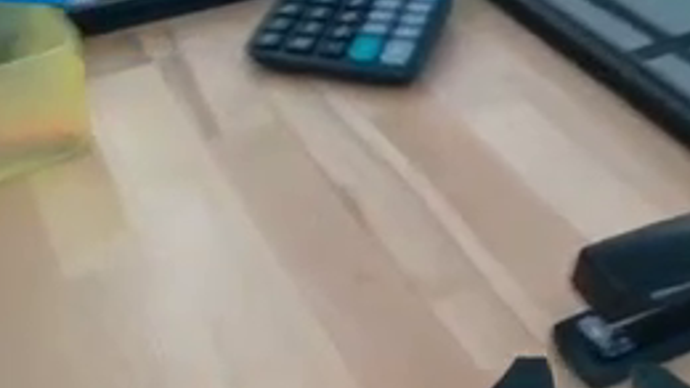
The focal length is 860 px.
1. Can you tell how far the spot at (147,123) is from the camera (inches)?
~22.3 inches
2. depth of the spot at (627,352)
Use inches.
~14.3 inches
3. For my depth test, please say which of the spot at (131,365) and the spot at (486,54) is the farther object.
the spot at (486,54)
